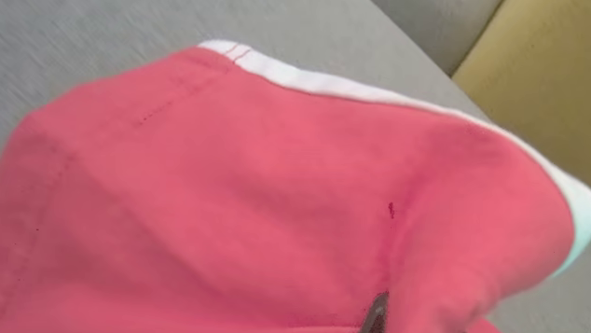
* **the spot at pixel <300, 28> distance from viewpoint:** 12 inches
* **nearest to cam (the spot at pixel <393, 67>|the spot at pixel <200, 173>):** the spot at pixel <200, 173>
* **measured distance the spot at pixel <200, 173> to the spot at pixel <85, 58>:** 4 inches
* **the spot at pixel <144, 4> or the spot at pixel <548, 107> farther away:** the spot at pixel <548, 107>
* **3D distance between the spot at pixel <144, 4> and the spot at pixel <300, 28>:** 4 inches
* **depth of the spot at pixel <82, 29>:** 9 inches
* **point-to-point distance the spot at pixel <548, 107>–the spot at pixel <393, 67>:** 7 inches
